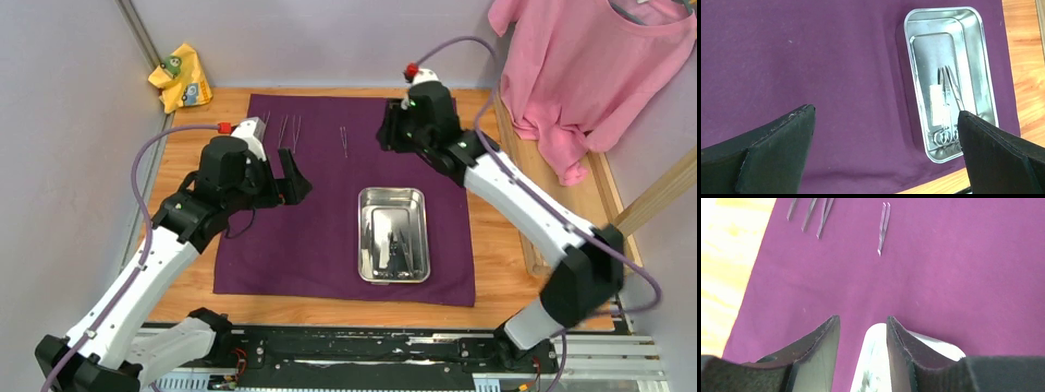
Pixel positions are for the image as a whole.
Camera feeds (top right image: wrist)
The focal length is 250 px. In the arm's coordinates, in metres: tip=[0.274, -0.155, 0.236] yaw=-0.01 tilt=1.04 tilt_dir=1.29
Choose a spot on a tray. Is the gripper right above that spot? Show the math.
Tray: at (983, 73)
Going straight down, the gripper lands at: (822, 109)
Offset right in the picture: about 0.276 m
Offset up in the picture: about 0.070 m
Picture right, in the arm's axes = (cos(yaw), sin(yaw)) = (cos(-0.01), sin(-0.01)) = (1.000, -0.010)
Picture up, in the arm's axes = (-sin(yaw), cos(yaw)) = (0.010, 1.000)
Move = offset right * picture right + offset up * picture up = 0.276 * (1.000, -0.010) + 0.070 * (0.010, 1.000) = (0.277, 0.067) m
New position = tip + move = (0.274, -0.155) + (0.277, 0.067) = (0.551, -0.088) m
Distance to move = sqrt(0.277^2 + 0.067^2) = 0.285 m
Lined up (within 0.02 m)? 0.285 >= 0.02, so no
